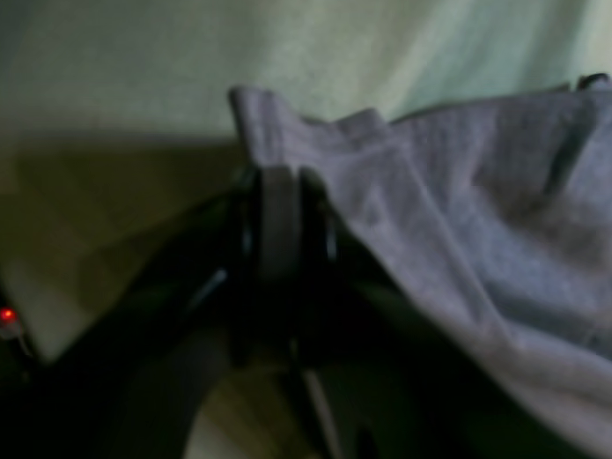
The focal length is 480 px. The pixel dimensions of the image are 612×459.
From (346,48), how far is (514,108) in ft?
0.280

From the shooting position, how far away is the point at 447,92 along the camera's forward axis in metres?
0.220

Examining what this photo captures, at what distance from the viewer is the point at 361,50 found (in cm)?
19.7

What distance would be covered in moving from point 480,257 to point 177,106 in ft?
0.499

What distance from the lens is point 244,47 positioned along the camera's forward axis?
17.4 centimetres

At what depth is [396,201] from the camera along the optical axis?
0.202 m

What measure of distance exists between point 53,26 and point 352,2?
0.370 feet

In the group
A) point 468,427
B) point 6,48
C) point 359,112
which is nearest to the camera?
point 468,427

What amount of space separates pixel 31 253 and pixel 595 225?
0.815 ft

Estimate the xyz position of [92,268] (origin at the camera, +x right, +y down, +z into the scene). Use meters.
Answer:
(-0.072, 0.013, 0.156)

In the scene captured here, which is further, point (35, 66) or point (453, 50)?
point (453, 50)

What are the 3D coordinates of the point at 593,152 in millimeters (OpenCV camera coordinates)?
(132, -35, 231)

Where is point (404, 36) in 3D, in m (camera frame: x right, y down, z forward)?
(0.041, -0.082, 0.207)

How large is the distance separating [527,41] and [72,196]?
0.219m

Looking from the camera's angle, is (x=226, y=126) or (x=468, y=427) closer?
(x=468, y=427)

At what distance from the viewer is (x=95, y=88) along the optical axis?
0.497ft

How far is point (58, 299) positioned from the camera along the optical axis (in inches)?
6.00

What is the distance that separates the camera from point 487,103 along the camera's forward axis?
0.223 meters

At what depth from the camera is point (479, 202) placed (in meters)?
0.227

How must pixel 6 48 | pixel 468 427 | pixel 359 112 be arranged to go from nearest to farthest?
pixel 468 427
pixel 6 48
pixel 359 112

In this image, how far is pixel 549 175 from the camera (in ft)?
0.749

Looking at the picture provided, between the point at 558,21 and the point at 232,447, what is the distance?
25.3 cm

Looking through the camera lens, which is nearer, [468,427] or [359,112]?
[468,427]
